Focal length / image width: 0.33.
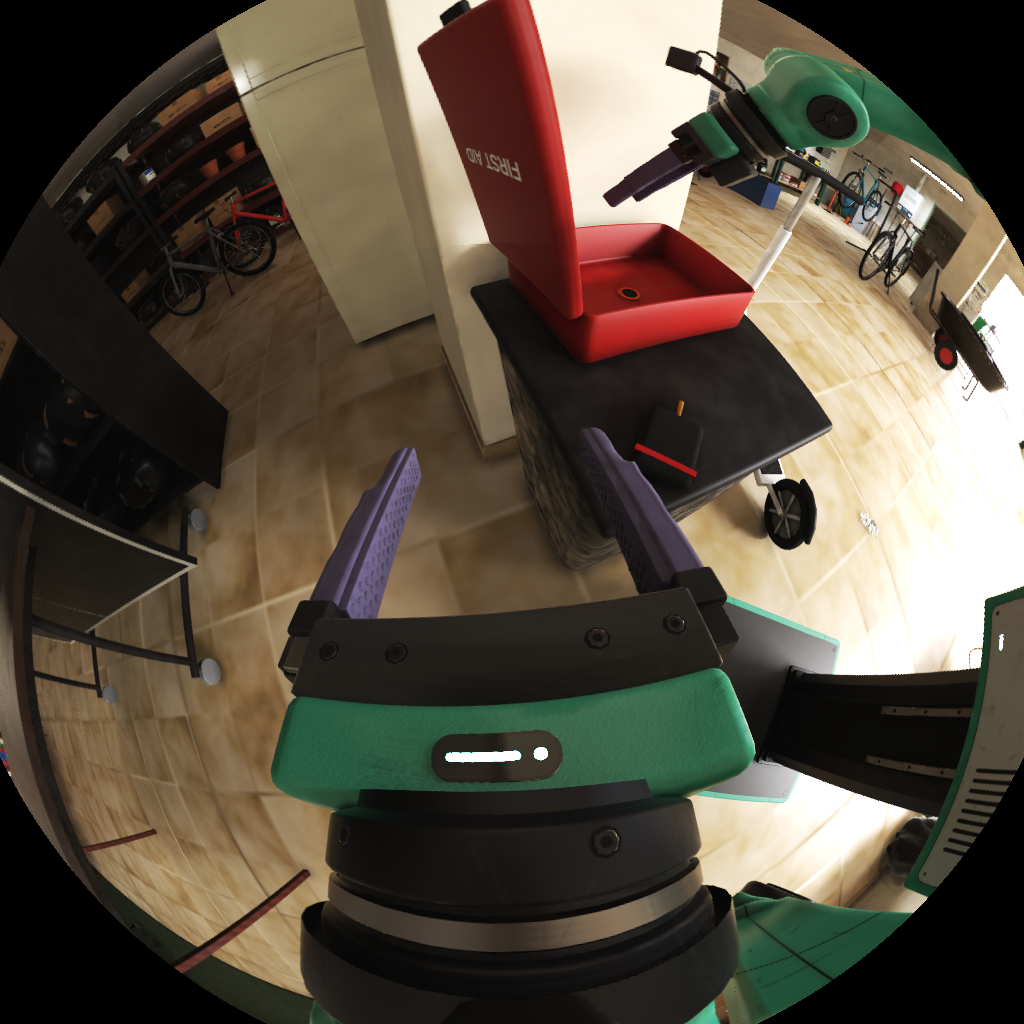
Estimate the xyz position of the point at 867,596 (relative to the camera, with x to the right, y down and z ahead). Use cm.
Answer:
(126.7, 30.1, 71.7)

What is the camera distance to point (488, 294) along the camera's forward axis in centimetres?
39.6

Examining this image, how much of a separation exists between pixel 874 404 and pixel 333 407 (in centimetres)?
253.5

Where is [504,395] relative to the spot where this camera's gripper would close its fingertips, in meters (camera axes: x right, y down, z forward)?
(-0.010, -0.226, 0.557)

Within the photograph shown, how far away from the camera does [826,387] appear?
1021 millimetres

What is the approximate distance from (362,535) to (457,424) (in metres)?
0.942

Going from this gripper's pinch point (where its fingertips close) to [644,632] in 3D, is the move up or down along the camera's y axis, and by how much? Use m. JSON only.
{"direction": "down", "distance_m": 0.051}

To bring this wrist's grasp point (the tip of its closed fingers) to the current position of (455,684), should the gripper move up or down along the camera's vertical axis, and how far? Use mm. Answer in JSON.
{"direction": "down", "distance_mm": 58}

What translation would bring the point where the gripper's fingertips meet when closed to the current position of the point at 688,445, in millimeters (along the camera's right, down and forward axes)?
(169, -32, 117)

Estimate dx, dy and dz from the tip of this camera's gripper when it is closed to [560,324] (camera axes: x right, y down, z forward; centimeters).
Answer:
(5.9, -17.2, 16.2)

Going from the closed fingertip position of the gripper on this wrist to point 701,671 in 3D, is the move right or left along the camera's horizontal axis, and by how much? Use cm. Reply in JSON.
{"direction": "right", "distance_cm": 3.9}

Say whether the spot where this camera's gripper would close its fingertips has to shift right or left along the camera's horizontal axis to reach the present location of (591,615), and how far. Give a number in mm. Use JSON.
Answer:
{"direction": "right", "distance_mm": 22}

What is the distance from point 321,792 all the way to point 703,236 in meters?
2.682

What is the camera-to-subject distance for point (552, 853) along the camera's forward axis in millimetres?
22

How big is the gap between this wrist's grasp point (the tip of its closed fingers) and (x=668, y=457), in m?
0.185

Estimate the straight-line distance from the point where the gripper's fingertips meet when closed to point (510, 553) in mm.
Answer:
705

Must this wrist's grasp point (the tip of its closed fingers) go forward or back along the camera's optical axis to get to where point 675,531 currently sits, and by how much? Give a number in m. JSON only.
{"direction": "back", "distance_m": 0.073}

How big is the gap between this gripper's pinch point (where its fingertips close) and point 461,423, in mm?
879

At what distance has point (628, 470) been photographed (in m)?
0.123

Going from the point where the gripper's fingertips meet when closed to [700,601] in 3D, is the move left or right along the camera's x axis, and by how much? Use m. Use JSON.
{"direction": "right", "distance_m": 0.051}
